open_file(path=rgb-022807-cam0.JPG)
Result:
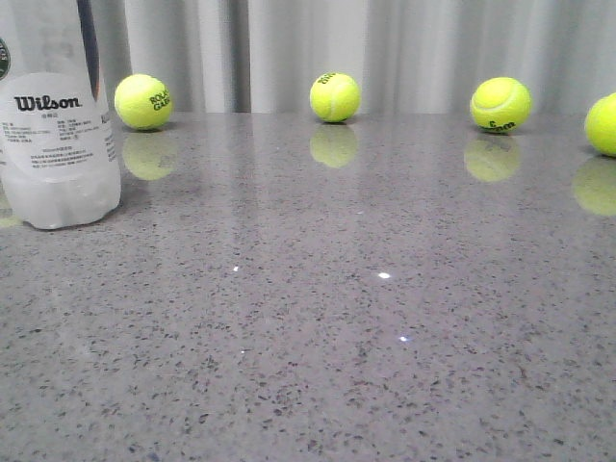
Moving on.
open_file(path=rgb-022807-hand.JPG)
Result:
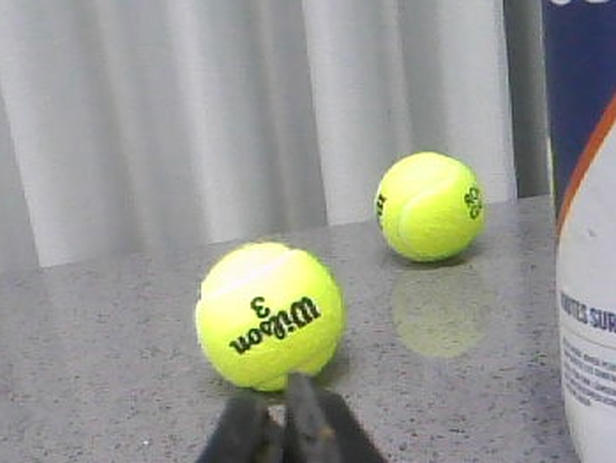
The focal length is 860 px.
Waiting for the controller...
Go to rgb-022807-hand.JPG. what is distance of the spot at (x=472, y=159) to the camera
About 0.677 m.

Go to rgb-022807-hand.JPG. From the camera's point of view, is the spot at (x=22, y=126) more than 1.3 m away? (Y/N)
N.

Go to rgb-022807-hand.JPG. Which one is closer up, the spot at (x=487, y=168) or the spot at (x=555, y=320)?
The spot at (x=555, y=320).

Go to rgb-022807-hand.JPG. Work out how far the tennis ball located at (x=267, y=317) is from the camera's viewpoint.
About 0.370 m.

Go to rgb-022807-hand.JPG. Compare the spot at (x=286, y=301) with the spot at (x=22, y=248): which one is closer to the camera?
The spot at (x=286, y=301).

